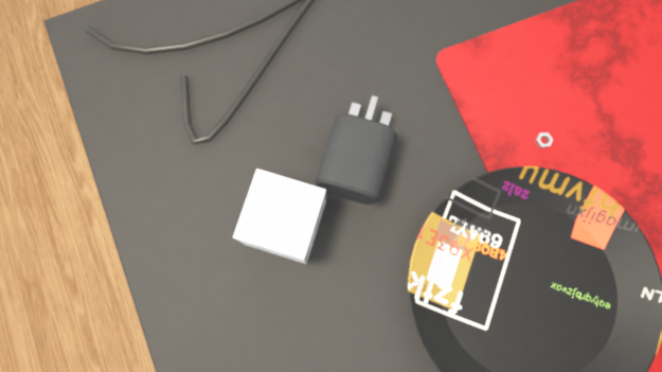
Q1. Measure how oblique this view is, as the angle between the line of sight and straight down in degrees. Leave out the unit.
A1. 13

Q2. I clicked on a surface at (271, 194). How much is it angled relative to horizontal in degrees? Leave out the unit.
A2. 0

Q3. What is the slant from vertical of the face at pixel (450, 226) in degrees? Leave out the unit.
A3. 64

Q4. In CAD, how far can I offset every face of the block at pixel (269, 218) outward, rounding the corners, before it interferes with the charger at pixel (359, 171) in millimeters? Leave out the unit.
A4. 7

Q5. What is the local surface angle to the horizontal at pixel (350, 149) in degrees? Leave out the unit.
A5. 0

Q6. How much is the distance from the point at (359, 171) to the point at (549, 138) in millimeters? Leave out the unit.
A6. 138

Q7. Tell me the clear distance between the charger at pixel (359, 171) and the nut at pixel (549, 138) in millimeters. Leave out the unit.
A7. 98

